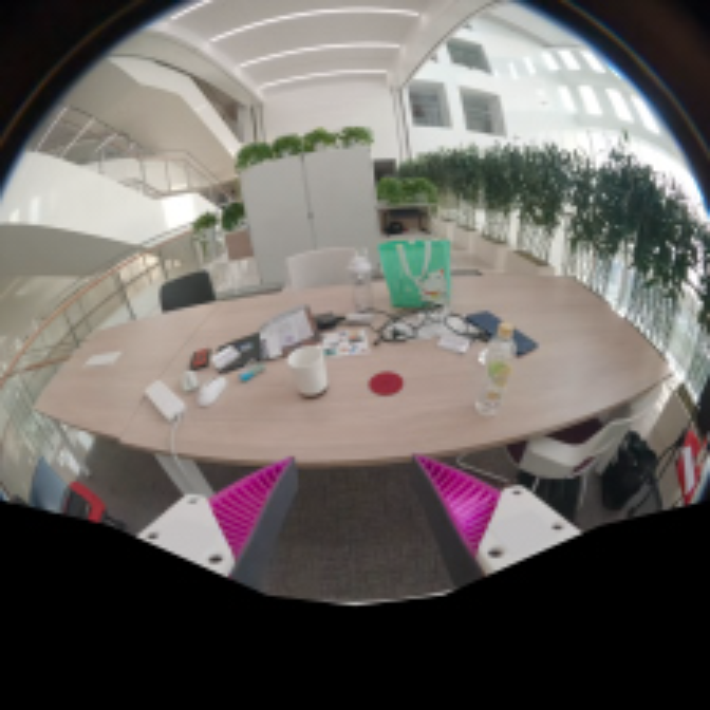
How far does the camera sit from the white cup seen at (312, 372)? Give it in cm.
65.5 centimeters.
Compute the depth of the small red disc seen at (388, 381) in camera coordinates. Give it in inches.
28.3 inches.
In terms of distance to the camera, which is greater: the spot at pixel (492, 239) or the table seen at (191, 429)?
The spot at pixel (492, 239).
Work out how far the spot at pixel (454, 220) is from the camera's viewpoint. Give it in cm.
454.5 centimeters.
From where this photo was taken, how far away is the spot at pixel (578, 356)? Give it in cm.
69.1 centimeters.
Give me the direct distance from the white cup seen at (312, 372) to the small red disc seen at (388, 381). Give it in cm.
20.1 centimeters.
